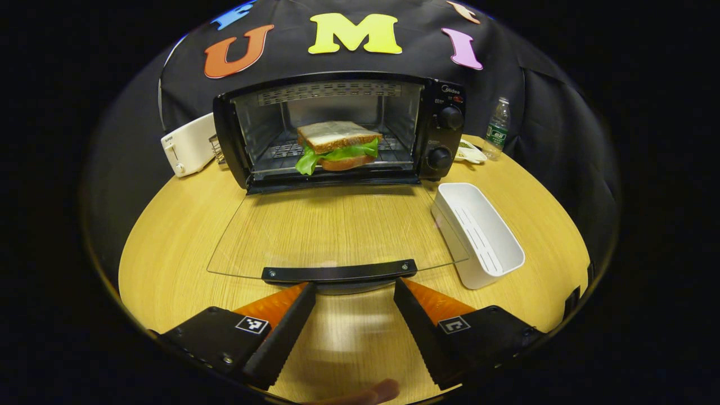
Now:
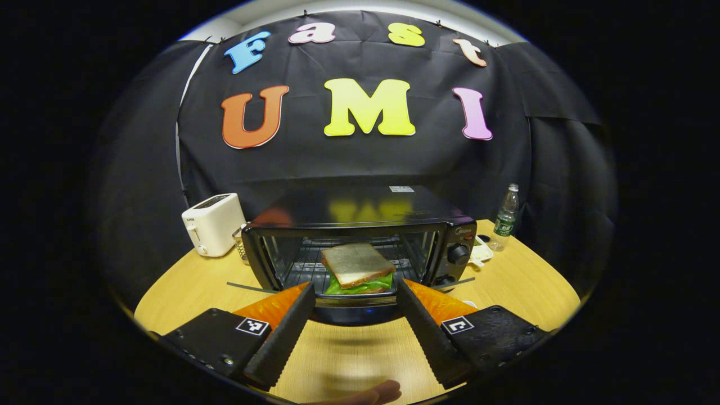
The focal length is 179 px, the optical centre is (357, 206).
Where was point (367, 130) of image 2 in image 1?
[352, 48]
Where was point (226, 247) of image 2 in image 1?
[205, 161]
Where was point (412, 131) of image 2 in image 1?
[398, 51]
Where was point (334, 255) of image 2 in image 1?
[311, 129]
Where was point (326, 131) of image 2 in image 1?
[310, 50]
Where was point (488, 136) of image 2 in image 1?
[478, 66]
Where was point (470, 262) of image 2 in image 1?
[463, 157]
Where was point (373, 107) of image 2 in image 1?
[359, 32]
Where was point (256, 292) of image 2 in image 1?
[229, 193]
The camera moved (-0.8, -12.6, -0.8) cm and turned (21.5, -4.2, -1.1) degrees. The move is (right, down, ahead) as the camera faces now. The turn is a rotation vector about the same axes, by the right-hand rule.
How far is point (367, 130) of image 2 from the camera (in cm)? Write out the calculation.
Same point in image 1: (352, 48)
Lens distortion: too large to triangulate
Estimated depth ≈ 58.1 cm
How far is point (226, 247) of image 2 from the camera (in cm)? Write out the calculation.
Same point in image 1: (205, 161)
Lens distortion: too large to triangulate
Estimated depth ≈ 39.9 cm
